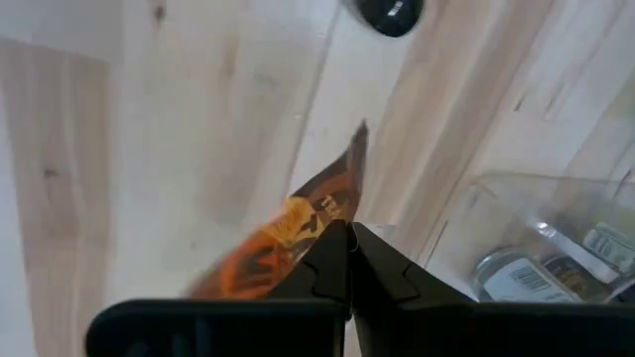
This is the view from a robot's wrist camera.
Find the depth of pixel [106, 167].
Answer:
16.1 centimetres
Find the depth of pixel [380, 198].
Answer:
21.9 centimetres
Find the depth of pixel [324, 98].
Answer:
17.4 centimetres
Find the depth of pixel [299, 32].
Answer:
15.4 centimetres
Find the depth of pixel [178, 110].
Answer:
15.7 centimetres
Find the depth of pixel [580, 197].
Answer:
27.8 centimetres
